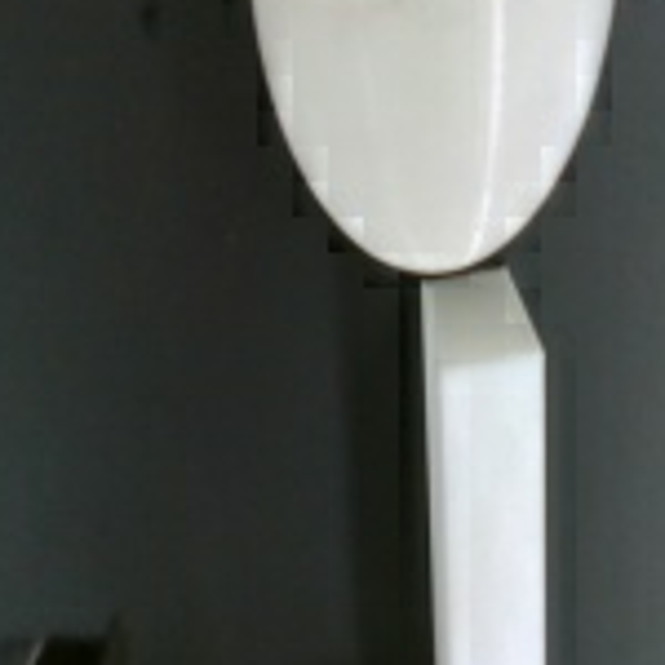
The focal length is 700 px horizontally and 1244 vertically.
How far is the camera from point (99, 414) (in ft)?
0.549

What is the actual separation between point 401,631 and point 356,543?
19 mm

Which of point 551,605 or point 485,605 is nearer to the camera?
point 485,605

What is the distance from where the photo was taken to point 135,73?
0.498ft

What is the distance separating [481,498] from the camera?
5.45 inches

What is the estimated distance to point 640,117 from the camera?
0.507ft

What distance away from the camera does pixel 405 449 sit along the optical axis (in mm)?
170

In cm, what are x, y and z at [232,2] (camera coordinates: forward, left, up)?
(14.9, 2.1, 3.9)

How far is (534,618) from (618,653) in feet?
0.184

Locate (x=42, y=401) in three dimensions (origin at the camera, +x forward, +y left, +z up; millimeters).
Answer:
(167, 65, -9)

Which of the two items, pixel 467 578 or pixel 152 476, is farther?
pixel 152 476

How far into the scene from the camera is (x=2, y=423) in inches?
6.60

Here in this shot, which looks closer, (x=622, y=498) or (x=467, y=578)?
(x=467, y=578)

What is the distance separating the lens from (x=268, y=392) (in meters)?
0.167

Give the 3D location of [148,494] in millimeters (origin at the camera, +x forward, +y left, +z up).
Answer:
(172, 43, -21)

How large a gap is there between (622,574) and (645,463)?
0.061 ft

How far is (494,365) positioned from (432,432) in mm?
26

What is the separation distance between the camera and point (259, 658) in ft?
0.595

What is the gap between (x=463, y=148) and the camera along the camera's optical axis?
0.104 meters

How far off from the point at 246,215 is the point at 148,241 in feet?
0.070
